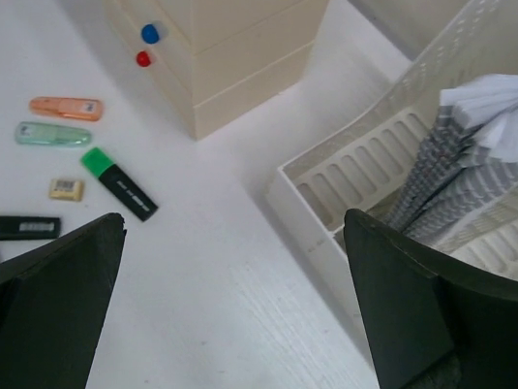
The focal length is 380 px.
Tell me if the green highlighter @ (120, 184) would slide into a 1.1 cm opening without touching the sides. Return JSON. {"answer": false}
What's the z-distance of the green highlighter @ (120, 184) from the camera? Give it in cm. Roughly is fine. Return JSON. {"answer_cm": 43}
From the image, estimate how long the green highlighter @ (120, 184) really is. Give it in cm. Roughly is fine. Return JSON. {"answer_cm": 11}
